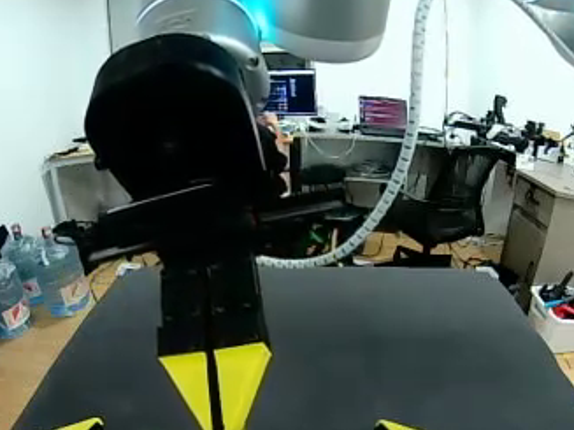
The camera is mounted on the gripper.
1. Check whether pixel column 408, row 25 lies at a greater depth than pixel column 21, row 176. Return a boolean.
True
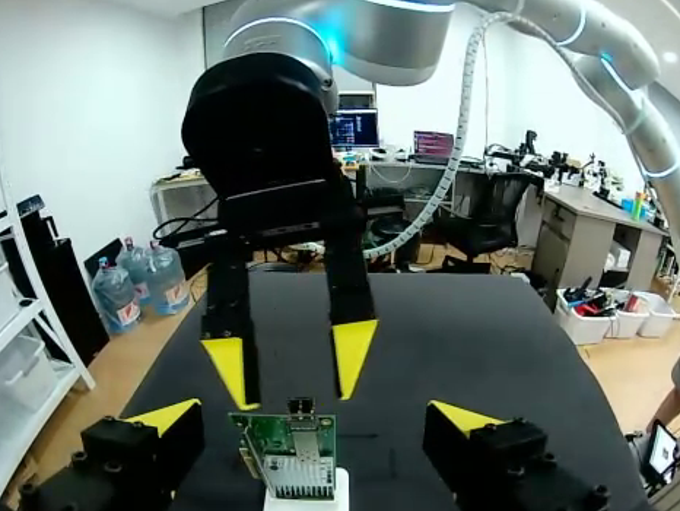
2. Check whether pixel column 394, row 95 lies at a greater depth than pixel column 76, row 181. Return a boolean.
True
